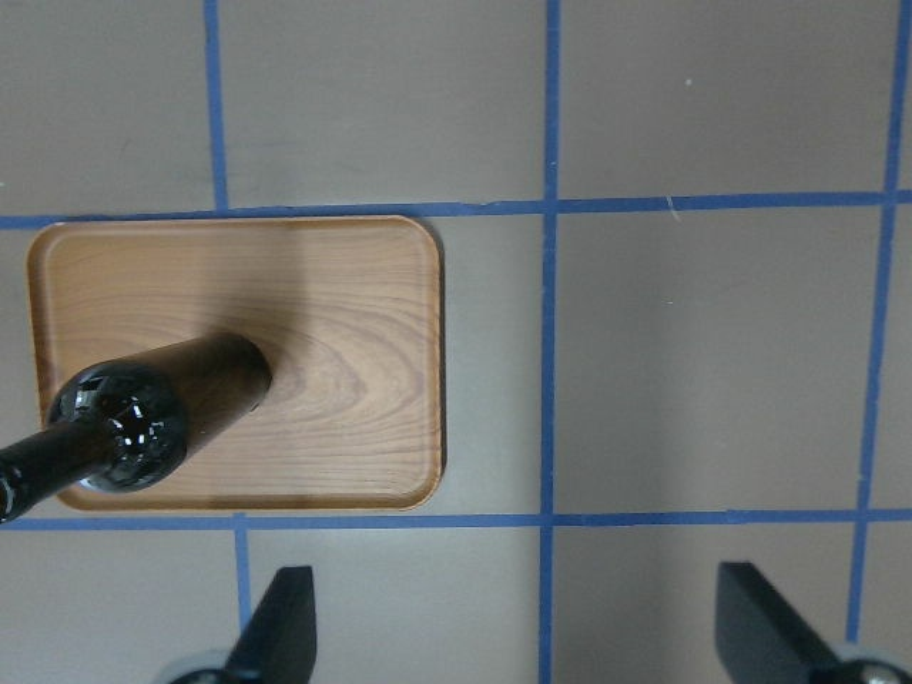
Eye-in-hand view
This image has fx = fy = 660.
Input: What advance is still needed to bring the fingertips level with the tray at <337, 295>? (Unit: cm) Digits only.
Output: 34.0
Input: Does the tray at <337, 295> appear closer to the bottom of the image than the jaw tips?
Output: no
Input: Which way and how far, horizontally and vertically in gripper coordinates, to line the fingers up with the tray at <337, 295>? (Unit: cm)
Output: 10.7 left / 5.6 up
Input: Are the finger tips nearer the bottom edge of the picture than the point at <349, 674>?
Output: no
